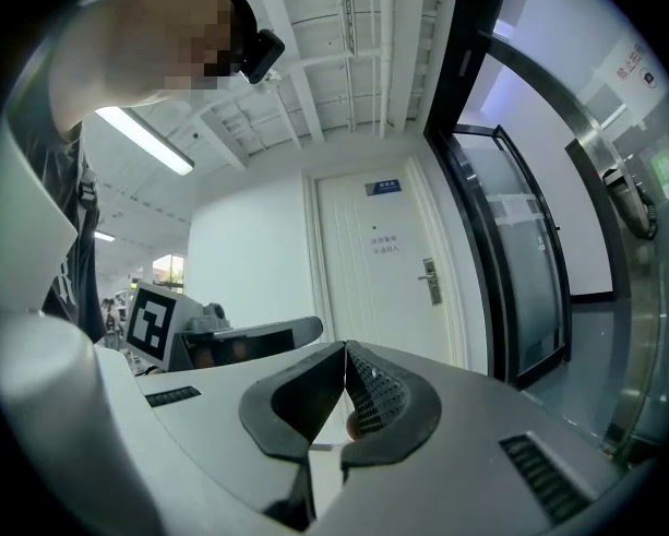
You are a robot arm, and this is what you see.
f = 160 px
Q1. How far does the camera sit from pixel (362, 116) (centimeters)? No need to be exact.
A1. 122

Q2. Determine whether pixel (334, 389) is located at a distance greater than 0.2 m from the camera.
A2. No.

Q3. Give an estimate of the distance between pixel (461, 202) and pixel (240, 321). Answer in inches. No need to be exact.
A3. 77

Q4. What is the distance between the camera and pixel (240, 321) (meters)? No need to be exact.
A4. 1.20

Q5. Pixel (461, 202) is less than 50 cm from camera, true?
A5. No.

